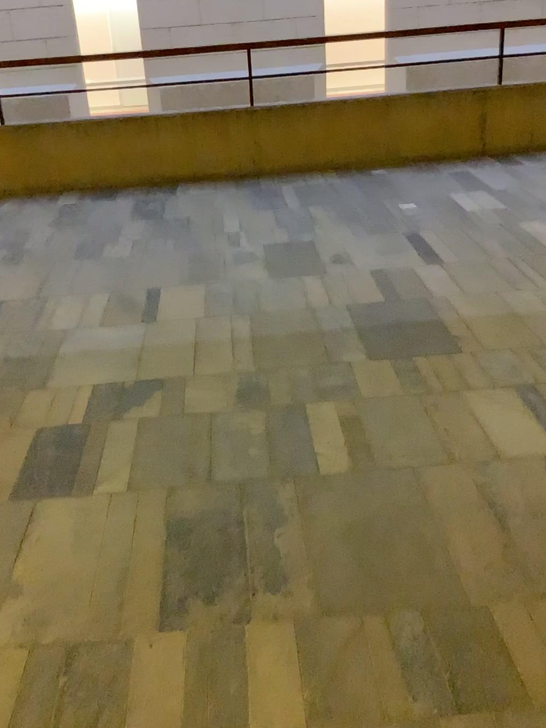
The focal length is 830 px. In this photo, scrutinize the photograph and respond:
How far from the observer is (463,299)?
145 inches

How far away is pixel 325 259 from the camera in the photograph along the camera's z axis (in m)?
4.32

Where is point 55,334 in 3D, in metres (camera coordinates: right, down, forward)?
(-0.96, -0.13, 3.62)

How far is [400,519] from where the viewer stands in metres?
2.25

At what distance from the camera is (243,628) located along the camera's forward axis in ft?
6.24

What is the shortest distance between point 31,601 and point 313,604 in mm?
688

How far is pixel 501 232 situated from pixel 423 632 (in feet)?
10.3

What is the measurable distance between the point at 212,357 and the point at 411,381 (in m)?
0.80

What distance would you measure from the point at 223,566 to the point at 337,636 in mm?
378

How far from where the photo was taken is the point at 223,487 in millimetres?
2446

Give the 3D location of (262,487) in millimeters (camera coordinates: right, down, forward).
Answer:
(-30, 360, 2436)

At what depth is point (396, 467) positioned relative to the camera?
8.17 feet

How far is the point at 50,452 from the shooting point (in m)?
2.69

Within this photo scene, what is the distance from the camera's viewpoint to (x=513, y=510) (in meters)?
2.25

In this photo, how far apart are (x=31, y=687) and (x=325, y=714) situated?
0.63m

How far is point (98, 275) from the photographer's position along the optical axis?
4.31 meters

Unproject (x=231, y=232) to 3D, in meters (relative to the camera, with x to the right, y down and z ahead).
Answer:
(-0.25, -0.78, 4.92)

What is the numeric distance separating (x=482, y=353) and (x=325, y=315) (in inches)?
29.5
